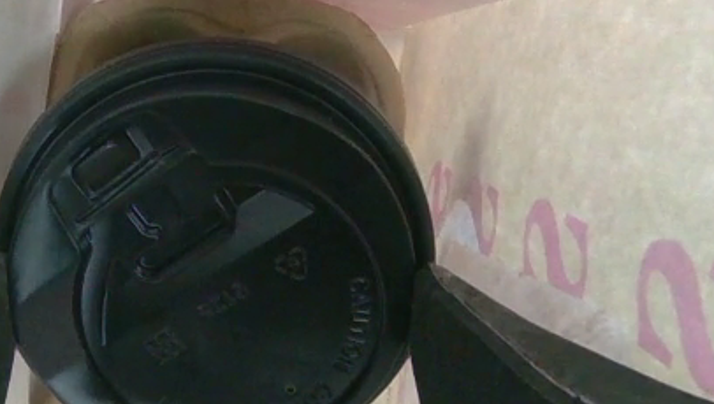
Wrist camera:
Input: Give me the depth of the surface at (176, 239). In centimetres, please. Number only.
Output: 12.8
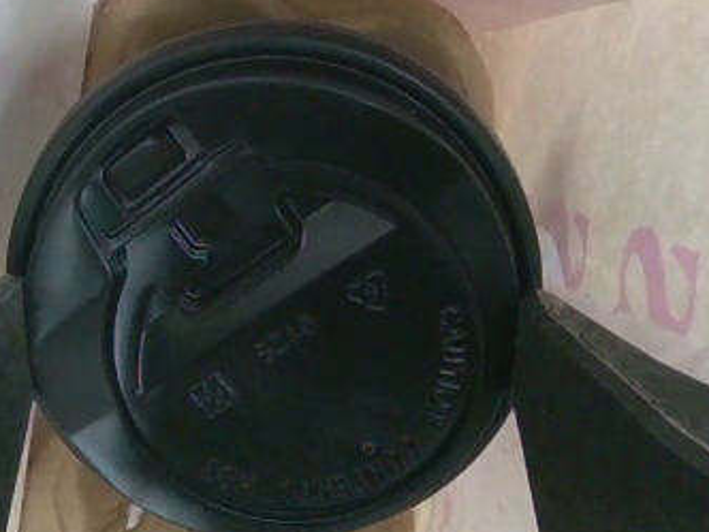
Input: Give me the depth of the surface at (396, 385). In centimetres, please. Number only.
Output: 14.8
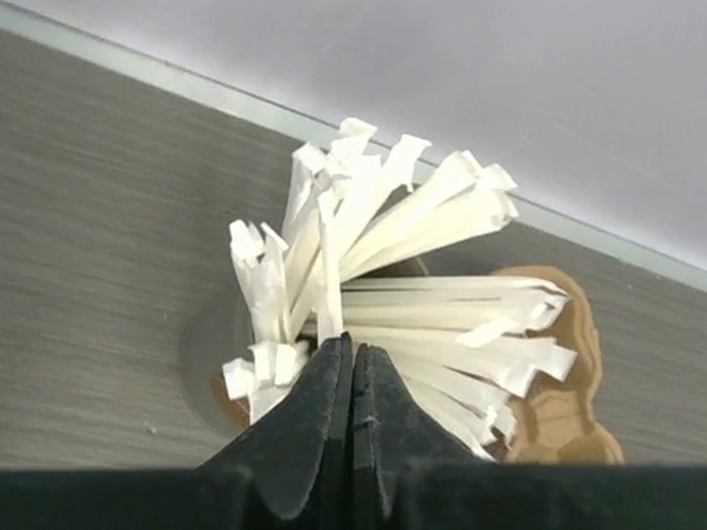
Input: Give me the depth of the surface at (28, 212). In centimetres, please. Number only.
Output: 44.7
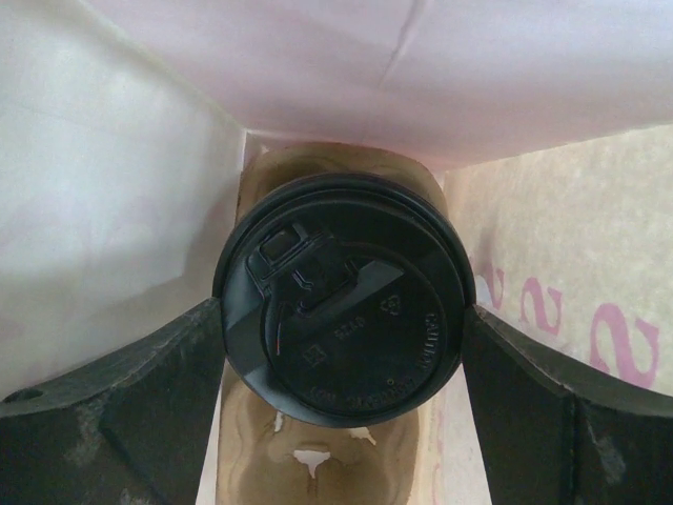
Input: Give me the depth of the surface at (512, 370). In centimetres, please. Number only.
Output: 9.8
